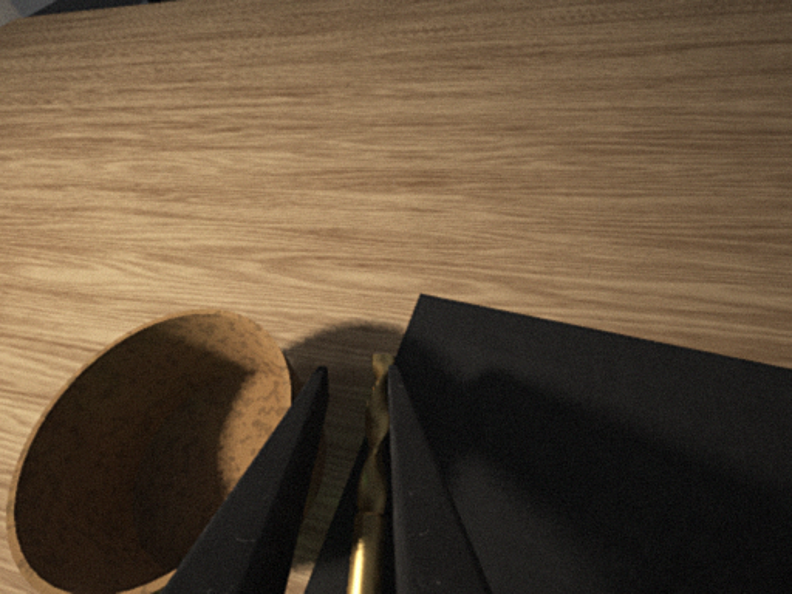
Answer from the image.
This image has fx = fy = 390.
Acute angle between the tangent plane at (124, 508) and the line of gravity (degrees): 6°
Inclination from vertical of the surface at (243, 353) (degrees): 4°
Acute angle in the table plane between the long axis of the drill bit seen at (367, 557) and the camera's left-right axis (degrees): 87°
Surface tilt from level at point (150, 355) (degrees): 86°
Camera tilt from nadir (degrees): 37°
